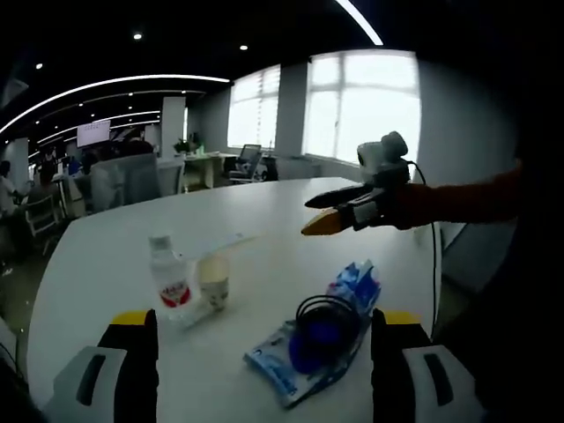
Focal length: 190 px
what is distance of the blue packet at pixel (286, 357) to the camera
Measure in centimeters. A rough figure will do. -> Approximately 23 cm.
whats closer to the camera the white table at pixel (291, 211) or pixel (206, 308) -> Going with pixel (206, 308).
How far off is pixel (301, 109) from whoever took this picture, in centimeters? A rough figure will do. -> It's roughly 262 cm from the lens.
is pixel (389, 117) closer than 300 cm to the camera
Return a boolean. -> true
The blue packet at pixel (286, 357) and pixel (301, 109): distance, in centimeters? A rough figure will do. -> Approximately 317 cm.
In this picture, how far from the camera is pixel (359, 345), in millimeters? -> About 242 mm.
